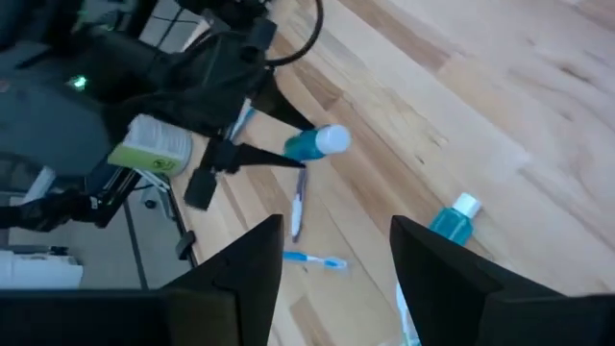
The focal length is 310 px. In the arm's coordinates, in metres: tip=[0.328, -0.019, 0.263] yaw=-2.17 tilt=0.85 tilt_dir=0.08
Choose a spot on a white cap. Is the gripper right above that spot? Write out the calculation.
White cap: at (466, 205)
Where the gripper would land: (471, 250)
Error right in the image ≈ 0.004 m
Error up in the image ≈ 0.045 m
Image right, in the arm's axes = (cos(yaw), sin(yaw)) = (cos(-2.17), sin(-2.17)) = (-0.564, -0.826)
Image up, in the arm's axes = (-sin(yaw), cos(yaw)) = (0.826, -0.564)
Move = error right * image right + error up * image up = 0.004 * (-0.564, -0.826) + 0.045 * (0.826, -0.564) = (0.035, -0.029) m
Goal = tip + move = (0.328, -0.019) + (0.035, -0.029) = (0.363, -0.048) m
Length of the move = sqrt(0.035^2 + (-0.029)^2) = 0.045 m
Lined up (within 0.02 m)? 0.045 >= 0.02, so no
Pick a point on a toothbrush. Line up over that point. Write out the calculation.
Toothbrush: at (332, 262)
Where the gripper would land: (471, 250)
Error right in the image ≈ -0.160 m
Error up in the image ≈ -0.012 m
Image right, in the arm's axes = (cos(yaw), sin(yaw)) = (cos(-2.17), sin(-2.17)) = (-0.564, -0.826)
Image up, in the arm's axes = (-sin(yaw), cos(yaw)) = (0.826, -0.564)
Move = error right * image right + error up * image up = -0.160 * (-0.564, -0.826) + (-0.012) * (0.826, -0.564) = (0.080, 0.139) m
Goal = tip + move = (0.328, -0.019) + (0.080, 0.139) = (0.408, 0.120) m
Length of the move = sqrt(0.080^2 + 0.139^2) = 0.160 m
Lined up before the move (within 0.02 m)? 0.160 >= 0.02, so no
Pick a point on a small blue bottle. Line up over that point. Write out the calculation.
Small blue bottle: at (452, 224)
Where the gripper would land: (471, 250)
Error right in the image ≈ -0.012 m
Error up in the image ≈ 0.027 m
Image right, in the arm's axes = (cos(yaw), sin(yaw)) = (cos(-2.17), sin(-2.17)) = (-0.564, -0.826)
Image up, in the arm's axes = (-sin(yaw), cos(yaw)) = (0.826, -0.564)
Move = error right * image right + error up * image up = -0.012 * (-0.564, -0.826) + 0.027 * (0.826, -0.564) = (0.029, -0.005) m
Goal = tip + move = (0.328, -0.019) + (0.029, -0.005) = (0.357, -0.024) m
Length of the move = sqrt(0.029^2 + (-0.005)^2) = 0.029 m
Lined up before the move (within 0.02 m)? 0.029 >= 0.02, so no
